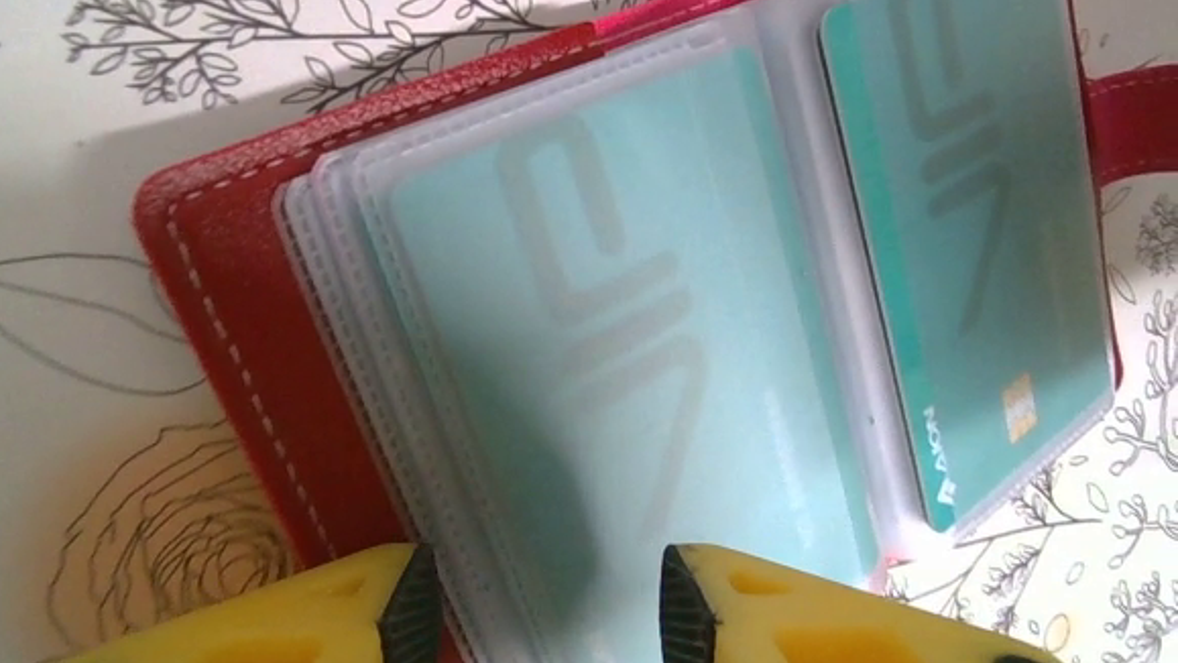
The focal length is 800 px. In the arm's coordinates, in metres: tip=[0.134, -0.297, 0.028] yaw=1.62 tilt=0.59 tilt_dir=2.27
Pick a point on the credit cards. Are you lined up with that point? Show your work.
Credit cards: pixel (629, 348)
Spot straight below the gripper: (529, 563)
Gap right in the picture: about 0.014 m
Gap up in the picture: about 0.026 m
Picture right, in the arm's axes = (cos(yaw), sin(yaw)) = (cos(1.62), sin(1.62)) = (-0.049, 0.999)
Picture up, in the arm's axes = (-sin(yaw), cos(yaw)) = (-0.999, -0.049)
Move = gap right * picture right + gap up * picture up = 0.014 * (-0.049, 0.999) + 0.026 * (-0.999, -0.049) = (-0.027, 0.013) m
Target = tip + move = (0.134, -0.297) + (-0.027, 0.013) = (0.107, -0.284) m
Length of the move = sqrt((-0.027)^2 + 0.013^2) = 0.030 m
Lined up (within 0.02 m)? 0.030 >= 0.02, so no
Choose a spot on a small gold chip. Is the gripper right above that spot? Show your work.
Small gold chip: pixel (1018, 403)
Spot straight below the gripper: (529, 563)
Gap right in the picture: about 0.093 m
Gap up in the picture: about 0.009 m
Picture right, in the arm's axes = (cos(yaw), sin(yaw)) = (cos(1.62), sin(1.62)) = (-0.049, 0.999)
Picture up, in the arm's axes = (-sin(yaw), cos(yaw)) = (-0.999, -0.049)
Move = gap right * picture right + gap up * picture up = 0.093 * (-0.049, 0.999) + 0.009 * (-0.999, -0.049) = (-0.014, 0.092) m
Target = tip + move = (0.134, -0.297) + (-0.014, 0.092) = (0.120, -0.205) m
Length of the move = sqrt((-0.014)^2 + 0.092^2) = 0.093 m
Lined up (within 0.02 m)? 0.093 >= 0.02, so no
